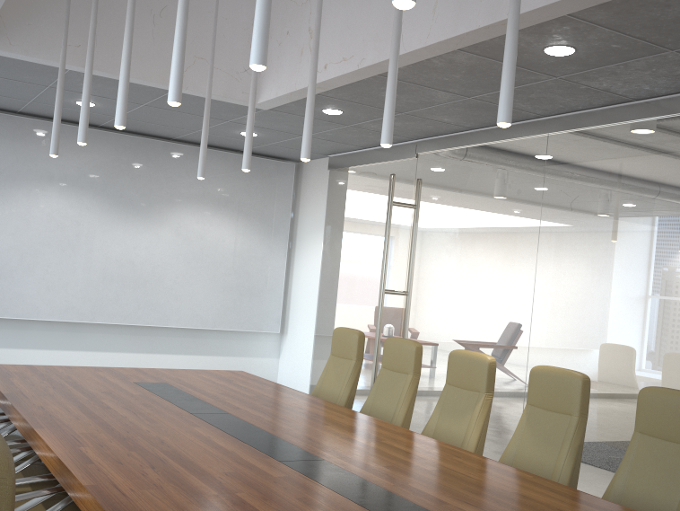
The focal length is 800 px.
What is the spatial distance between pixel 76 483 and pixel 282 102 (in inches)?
206

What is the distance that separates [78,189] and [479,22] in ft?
21.0

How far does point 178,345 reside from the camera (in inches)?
429

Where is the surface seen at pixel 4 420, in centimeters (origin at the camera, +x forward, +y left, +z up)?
(494, 213, -105)

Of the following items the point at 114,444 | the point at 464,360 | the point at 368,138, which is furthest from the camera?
the point at 368,138

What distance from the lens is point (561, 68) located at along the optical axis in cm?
594

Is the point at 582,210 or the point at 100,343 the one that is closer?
the point at 582,210

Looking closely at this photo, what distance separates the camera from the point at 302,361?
438 inches

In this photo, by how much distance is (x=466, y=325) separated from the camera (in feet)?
27.0

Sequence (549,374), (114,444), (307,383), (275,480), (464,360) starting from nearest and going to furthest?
(275,480)
(114,444)
(549,374)
(464,360)
(307,383)

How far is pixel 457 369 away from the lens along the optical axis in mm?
5579

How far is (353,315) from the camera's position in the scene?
10079mm

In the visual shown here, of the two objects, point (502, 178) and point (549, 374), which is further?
point (502, 178)

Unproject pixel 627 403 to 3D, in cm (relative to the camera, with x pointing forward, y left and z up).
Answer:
(650, -231, -119)

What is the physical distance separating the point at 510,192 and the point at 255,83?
2.85 metres

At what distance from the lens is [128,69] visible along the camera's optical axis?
4931mm

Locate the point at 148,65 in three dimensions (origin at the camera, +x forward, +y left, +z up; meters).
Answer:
(7.36, 1.78, 1.77)

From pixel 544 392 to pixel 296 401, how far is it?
183cm

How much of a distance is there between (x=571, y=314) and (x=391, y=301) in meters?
2.73

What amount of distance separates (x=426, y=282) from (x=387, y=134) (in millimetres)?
4307

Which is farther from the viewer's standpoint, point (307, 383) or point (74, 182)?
point (307, 383)

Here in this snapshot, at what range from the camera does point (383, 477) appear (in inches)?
149

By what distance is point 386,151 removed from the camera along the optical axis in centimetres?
976
